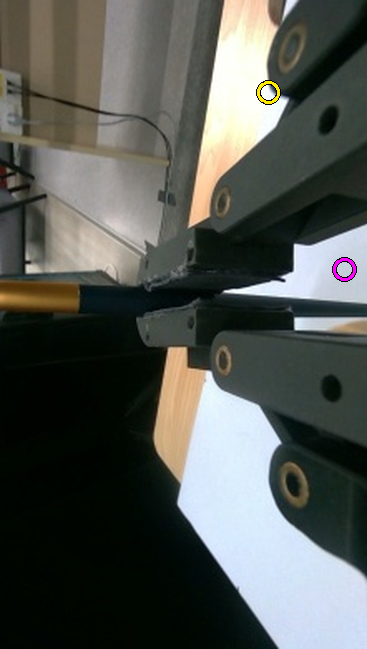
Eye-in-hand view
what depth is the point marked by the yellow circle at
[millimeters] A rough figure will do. 282 millimeters.
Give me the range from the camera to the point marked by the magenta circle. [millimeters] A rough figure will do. 252 millimeters.
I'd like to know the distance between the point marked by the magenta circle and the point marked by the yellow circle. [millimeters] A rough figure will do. 155 millimeters.
